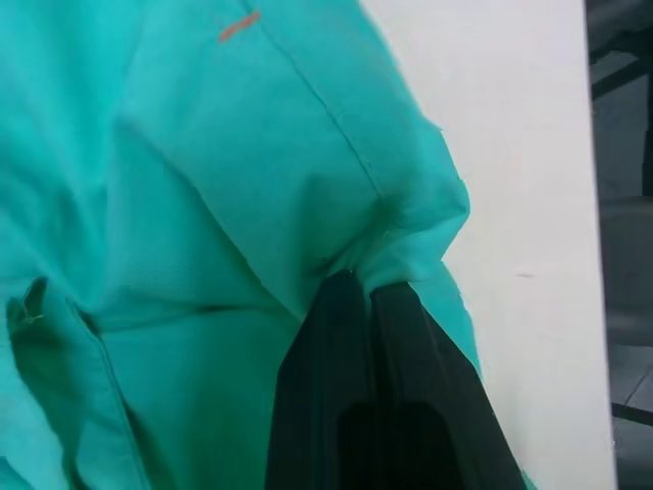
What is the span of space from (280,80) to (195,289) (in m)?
0.05

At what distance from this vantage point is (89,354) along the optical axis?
0.10 m

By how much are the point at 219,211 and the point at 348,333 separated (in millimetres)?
38

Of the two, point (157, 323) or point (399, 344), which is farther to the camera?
point (157, 323)

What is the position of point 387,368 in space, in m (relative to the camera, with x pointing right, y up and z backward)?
(0.010, -0.019, -0.065)

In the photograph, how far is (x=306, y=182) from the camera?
8.2 cm

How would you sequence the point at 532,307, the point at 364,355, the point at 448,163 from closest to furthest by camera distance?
the point at 364,355
the point at 448,163
the point at 532,307

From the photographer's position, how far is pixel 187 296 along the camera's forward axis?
0.09 metres

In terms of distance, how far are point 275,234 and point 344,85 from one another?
33 millimetres

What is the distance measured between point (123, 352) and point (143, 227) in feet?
0.10

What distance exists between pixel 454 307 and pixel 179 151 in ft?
0.25

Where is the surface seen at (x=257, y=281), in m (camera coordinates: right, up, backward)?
(-0.015, -0.008, -0.092)

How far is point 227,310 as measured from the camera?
9.4cm

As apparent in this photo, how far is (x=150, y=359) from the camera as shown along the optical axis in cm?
9.6

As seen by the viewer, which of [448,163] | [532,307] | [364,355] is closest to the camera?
[364,355]

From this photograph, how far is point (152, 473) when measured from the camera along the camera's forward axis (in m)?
0.09

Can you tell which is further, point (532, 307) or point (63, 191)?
point (532, 307)

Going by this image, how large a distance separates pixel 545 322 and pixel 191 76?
117 mm

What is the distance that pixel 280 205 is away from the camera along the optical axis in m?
0.08

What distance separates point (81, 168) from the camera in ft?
0.28

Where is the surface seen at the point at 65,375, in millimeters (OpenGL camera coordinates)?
(-61, -30, -94)

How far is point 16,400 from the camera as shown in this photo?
9.2 cm

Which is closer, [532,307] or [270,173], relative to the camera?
[270,173]
